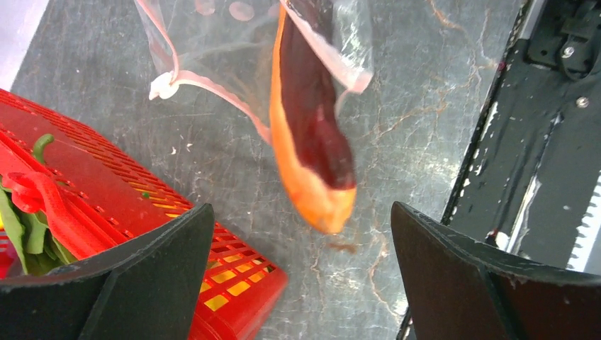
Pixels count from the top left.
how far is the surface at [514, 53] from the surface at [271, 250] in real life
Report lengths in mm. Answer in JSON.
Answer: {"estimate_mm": 357}
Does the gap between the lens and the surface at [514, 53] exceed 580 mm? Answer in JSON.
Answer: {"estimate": false}
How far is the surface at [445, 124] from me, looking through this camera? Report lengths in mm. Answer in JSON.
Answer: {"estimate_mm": 345}
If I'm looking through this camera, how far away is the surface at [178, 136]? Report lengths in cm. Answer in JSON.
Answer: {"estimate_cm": 42}
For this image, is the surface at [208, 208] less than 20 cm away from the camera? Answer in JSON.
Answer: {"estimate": true}
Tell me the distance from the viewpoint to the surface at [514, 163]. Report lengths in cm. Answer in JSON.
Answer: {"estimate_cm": 32}
